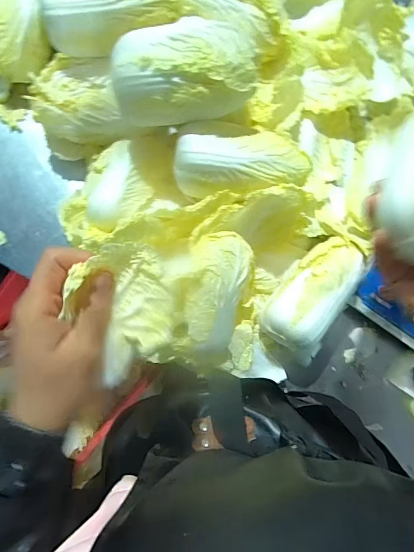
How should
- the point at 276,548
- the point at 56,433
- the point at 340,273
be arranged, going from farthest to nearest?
the point at 340,273, the point at 56,433, the point at 276,548

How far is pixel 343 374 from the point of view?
22.43 inches

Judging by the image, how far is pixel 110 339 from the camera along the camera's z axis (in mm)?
243

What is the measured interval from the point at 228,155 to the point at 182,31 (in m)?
0.15

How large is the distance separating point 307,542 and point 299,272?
1.194 ft

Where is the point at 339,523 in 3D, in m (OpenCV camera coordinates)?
(0.063, 0.118, 0.186)

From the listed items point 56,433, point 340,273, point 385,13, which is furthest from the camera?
point 385,13

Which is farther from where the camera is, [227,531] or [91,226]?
[91,226]

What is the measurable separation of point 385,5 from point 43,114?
523mm

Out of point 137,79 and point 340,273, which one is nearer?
point 137,79

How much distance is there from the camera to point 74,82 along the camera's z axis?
516 mm

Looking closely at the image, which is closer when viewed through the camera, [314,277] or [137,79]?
[137,79]

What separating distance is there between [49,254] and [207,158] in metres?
0.29

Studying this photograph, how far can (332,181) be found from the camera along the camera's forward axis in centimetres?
59.5

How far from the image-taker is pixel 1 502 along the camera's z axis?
231mm

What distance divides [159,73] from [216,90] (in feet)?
0.22

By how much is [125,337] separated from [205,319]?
0.26m

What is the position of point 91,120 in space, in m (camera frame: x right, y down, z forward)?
(-0.159, -0.215, 0.535)

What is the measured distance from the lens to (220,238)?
0.50 meters

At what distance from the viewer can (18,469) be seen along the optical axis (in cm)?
23.3

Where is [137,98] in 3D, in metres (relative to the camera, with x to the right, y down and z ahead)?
(-0.083, -0.210, 0.460)

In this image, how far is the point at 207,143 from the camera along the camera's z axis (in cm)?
47.7

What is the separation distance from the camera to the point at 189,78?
0.43 meters
